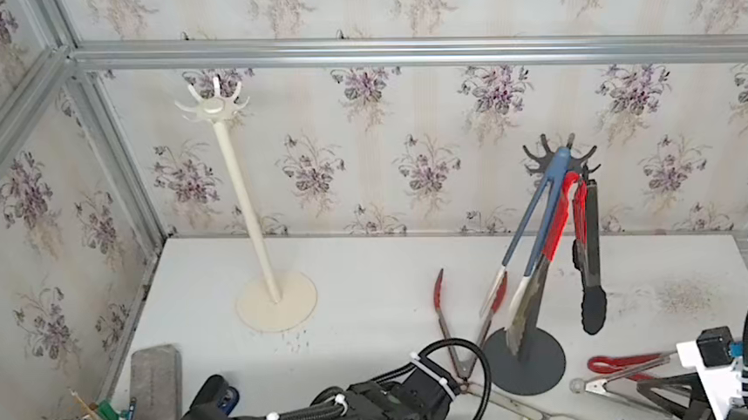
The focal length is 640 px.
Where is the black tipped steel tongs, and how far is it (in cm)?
(588, 254), 80.4 cm
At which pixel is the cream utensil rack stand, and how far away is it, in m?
(273, 302), 1.120 m
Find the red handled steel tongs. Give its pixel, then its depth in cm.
(531, 289), 84.2 cm
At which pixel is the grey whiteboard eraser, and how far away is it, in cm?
(156, 383), 98.3 cm
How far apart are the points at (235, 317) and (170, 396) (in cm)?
18.5
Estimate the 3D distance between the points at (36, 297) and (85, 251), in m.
0.144
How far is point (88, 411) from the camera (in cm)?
84.9
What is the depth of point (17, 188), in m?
0.875
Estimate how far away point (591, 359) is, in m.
1.038
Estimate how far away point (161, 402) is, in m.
0.968
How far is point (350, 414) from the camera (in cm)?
62.7
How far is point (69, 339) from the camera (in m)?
0.995
